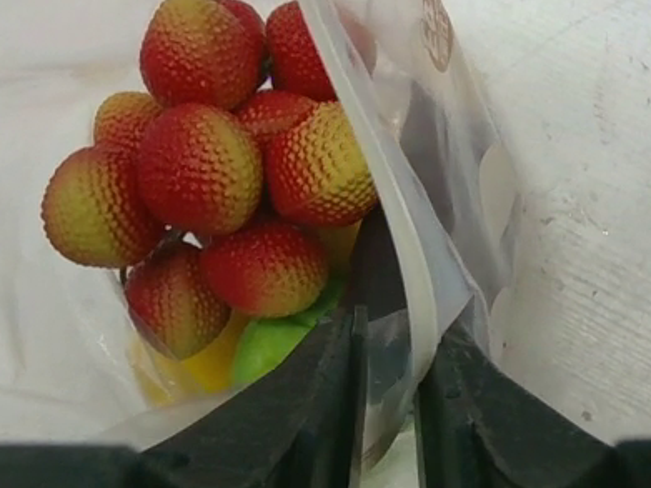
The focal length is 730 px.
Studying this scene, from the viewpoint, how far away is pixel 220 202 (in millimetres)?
201

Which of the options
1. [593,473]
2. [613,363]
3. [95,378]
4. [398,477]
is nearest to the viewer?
[593,473]

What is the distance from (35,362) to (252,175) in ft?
0.824

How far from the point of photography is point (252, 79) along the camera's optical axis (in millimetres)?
214

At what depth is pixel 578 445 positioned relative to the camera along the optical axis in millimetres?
77

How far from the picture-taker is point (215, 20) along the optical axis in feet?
0.658

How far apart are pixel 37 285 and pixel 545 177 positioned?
10.80 inches

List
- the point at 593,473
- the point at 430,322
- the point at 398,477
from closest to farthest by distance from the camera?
the point at 593,473
the point at 430,322
the point at 398,477

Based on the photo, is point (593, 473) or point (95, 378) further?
point (95, 378)

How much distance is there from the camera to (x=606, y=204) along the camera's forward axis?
0.310 m

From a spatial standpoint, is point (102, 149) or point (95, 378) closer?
point (102, 149)

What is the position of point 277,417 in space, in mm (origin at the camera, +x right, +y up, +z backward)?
(-6, -21, -89)

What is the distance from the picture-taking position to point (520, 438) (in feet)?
0.258

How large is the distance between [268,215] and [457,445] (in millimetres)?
138

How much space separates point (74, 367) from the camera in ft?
1.281

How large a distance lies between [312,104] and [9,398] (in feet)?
0.918

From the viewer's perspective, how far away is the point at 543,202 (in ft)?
1.052

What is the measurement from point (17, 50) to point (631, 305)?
37.4 centimetres

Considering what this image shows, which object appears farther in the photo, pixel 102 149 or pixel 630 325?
pixel 630 325

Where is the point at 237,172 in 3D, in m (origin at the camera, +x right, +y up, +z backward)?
(-0.023, 0.019, -0.200)

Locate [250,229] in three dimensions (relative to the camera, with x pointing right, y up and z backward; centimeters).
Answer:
(-2.1, 0.4, -21.4)

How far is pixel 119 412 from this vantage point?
374mm
